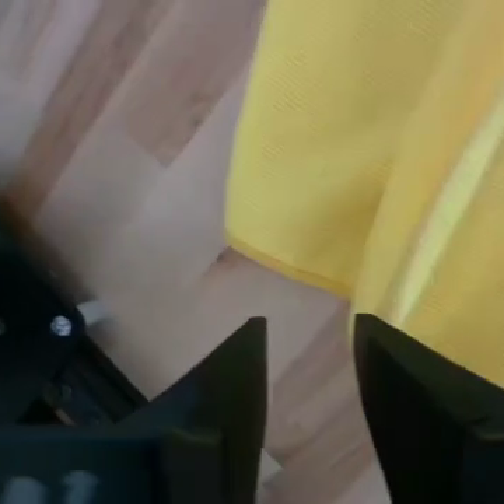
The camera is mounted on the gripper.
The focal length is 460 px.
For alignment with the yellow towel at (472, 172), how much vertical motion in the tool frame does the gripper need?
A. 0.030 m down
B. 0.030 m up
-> B
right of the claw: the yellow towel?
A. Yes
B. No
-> A
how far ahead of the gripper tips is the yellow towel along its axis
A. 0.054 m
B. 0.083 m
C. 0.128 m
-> A
